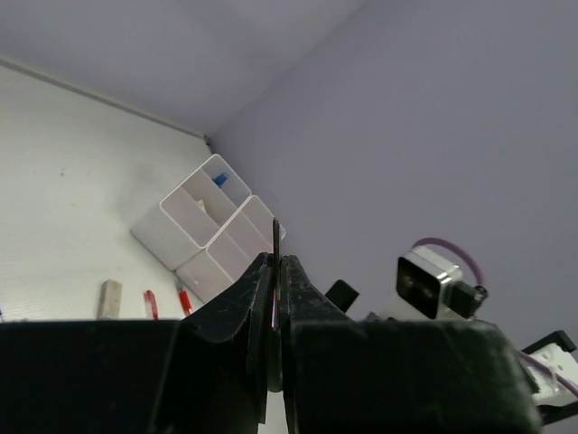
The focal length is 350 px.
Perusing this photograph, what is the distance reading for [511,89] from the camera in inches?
27.81

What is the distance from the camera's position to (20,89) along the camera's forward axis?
0.509m

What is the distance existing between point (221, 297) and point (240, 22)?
75.2 centimetres

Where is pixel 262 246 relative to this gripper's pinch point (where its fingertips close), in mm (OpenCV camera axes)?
(-46, 27, 475)

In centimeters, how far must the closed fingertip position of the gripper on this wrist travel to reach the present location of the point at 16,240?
37.1

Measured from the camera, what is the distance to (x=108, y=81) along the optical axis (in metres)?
0.677

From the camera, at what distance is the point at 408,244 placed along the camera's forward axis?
78.5 centimetres

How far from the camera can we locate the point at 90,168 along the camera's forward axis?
53.5 cm

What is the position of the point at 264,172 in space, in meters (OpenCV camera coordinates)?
(-0.073, -0.132, 0.942)

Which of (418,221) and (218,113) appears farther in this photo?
(218,113)

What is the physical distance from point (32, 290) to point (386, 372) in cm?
43.7

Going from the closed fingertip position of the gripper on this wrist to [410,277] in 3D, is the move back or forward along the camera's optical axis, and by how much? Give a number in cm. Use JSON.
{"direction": "forward", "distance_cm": 11.6}

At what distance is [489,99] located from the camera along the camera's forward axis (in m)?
0.724

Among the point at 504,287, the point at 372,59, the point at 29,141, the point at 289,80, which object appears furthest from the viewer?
the point at 289,80

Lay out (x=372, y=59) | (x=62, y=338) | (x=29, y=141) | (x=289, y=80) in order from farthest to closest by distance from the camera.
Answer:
(x=289, y=80) > (x=372, y=59) > (x=29, y=141) > (x=62, y=338)

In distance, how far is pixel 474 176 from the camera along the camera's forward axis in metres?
0.732

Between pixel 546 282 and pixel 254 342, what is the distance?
2.572 ft

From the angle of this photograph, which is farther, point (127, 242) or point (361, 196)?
point (361, 196)

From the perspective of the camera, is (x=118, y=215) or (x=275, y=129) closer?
(x=118, y=215)

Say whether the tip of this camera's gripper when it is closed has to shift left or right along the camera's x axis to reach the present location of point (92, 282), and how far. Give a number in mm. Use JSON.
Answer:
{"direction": "left", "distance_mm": 237}

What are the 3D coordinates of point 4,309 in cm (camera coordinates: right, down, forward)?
(-27.3, 8.3, 33.2)

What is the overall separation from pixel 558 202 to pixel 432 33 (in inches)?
17.40

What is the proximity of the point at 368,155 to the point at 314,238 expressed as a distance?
0.775 feet

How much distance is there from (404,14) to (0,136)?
0.809 metres

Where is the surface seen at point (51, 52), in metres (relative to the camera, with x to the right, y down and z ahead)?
(-0.393, -0.276, 0.572)

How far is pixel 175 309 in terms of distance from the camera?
514 mm

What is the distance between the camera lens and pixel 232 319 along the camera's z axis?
80 millimetres
